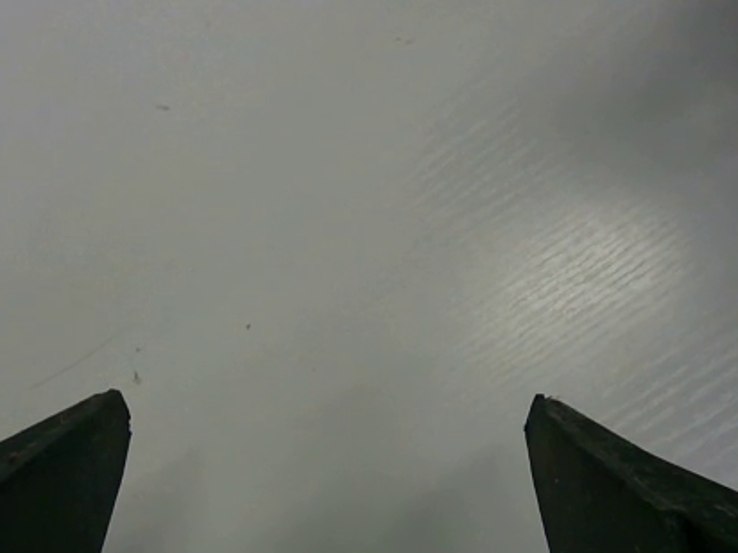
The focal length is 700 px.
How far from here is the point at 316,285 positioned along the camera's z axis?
22.7 cm

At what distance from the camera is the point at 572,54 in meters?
0.232

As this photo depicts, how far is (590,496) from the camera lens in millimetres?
110

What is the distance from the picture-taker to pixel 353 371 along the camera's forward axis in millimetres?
219

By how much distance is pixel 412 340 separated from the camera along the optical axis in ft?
0.719

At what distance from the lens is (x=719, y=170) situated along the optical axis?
0.218m

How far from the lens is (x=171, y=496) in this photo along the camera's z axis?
218mm

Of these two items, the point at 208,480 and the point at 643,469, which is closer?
the point at 643,469

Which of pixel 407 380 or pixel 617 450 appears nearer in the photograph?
pixel 617 450

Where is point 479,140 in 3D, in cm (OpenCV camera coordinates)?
(3.5, -4.3, 23.0)

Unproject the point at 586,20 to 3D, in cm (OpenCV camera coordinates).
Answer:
(7.0, -8.3, 23.3)

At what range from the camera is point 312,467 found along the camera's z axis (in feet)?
0.705

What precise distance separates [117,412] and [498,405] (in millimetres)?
115

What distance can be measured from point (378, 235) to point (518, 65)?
0.072 metres

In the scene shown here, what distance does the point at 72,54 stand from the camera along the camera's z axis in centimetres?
25.6

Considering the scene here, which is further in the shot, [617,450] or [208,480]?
[208,480]

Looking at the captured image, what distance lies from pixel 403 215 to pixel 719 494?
14.9 cm

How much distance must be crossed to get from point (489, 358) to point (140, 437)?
115mm

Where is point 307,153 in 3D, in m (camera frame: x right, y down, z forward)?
(-0.021, -0.041, 0.237)

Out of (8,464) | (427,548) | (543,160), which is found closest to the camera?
(8,464)

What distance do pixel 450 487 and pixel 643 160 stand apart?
0.386 ft

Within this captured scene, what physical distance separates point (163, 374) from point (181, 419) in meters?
0.016

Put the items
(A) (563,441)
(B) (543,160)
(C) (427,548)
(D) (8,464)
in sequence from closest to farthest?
1. (D) (8,464)
2. (A) (563,441)
3. (C) (427,548)
4. (B) (543,160)
